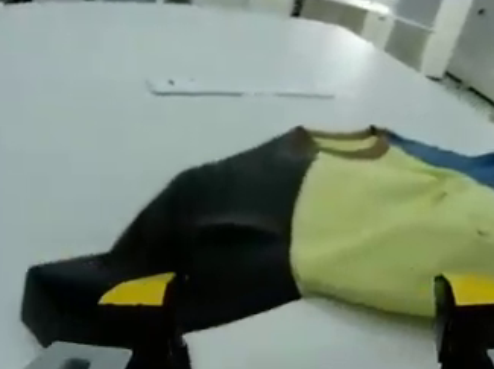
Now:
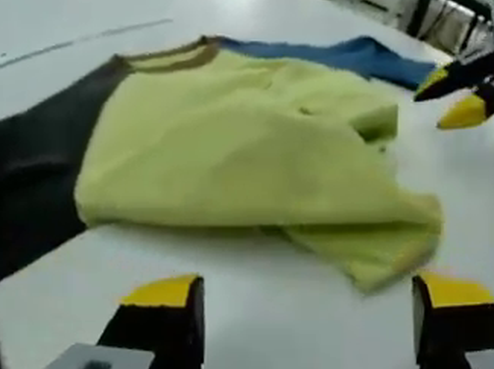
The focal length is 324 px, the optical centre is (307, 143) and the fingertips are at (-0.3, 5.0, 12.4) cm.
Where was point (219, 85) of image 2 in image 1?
[402, 187]
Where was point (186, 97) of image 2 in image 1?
[377, 193]
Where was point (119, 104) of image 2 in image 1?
[315, 182]
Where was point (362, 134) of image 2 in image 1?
out of view
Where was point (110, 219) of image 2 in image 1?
[325, 294]
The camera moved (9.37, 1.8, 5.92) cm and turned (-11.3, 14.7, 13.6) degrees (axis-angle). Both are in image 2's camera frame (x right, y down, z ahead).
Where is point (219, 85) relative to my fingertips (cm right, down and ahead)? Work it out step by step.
Match in image 1: (402, 187)
Lens distortion: too large to triangulate
Depth ≈ 29.5 cm
Right of the camera ≈ -8.3 cm
Down from the camera ≈ -5.5 cm
Offset = (right, down, depth) − fingertips = (-8.3, -5.5, 29.5) − (-0.3, 5.0, 12.4) = (-8.0, -10.5, 17.1) cm
Between the fingers? no
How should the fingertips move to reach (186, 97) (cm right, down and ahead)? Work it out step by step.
Match in image 1: (377, 193)
Lens distortion: too large to triangulate
Depth ≈ 27.0 cm
Right of the camera ≈ -10.7 cm
Down from the camera ≈ -4.0 cm
Offset = (right, down, depth) − fingertips = (-10.7, -4.0, 27.0) − (-0.3, 5.0, 12.4) = (-10.4, -9.0, 14.6) cm
Between the fingers? no
